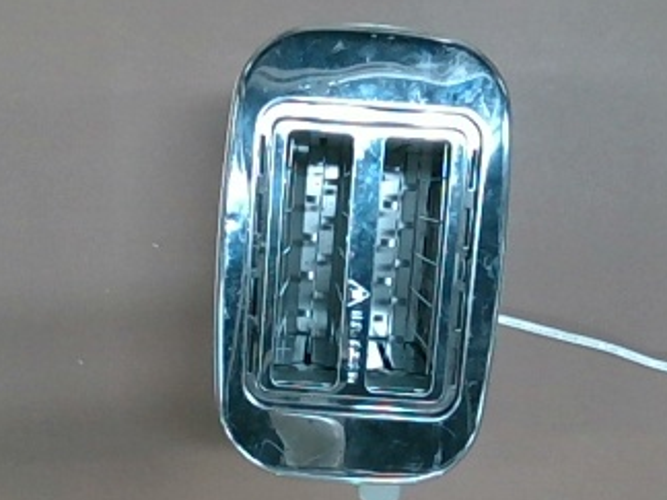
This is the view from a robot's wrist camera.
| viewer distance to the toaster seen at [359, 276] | 44cm |
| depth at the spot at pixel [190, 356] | 62cm |
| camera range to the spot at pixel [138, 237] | 61cm |
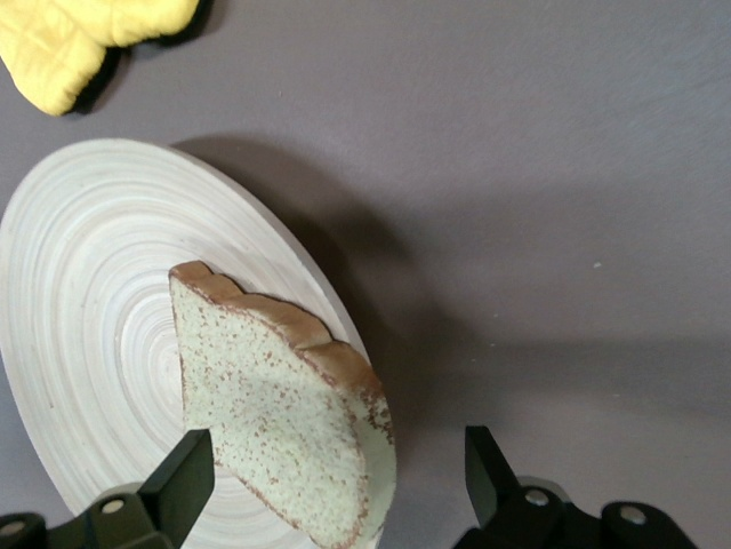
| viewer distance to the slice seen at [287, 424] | 20cm |
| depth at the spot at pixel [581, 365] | 19cm |
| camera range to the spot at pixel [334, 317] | 19cm |
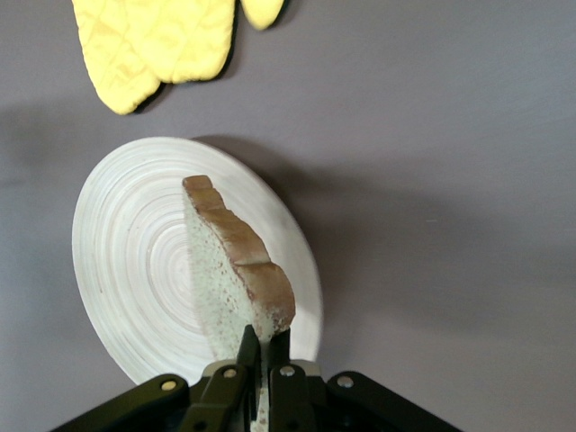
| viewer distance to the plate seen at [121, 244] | 39cm |
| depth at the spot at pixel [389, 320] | 31cm |
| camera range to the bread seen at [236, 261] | 16cm |
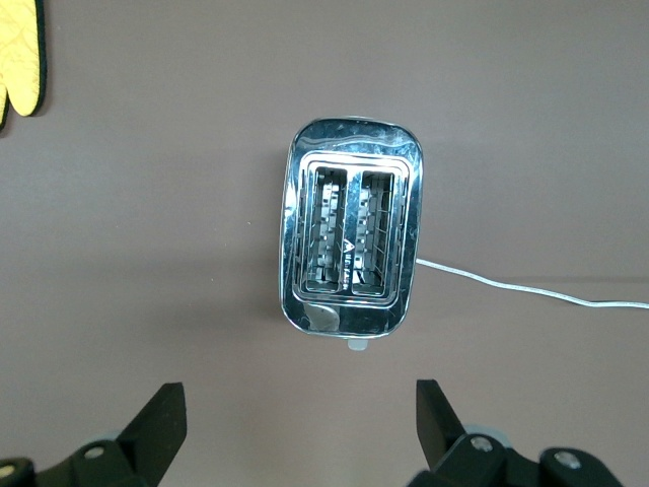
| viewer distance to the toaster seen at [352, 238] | 45cm |
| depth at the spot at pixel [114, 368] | 65cm |
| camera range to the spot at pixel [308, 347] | 64cm |
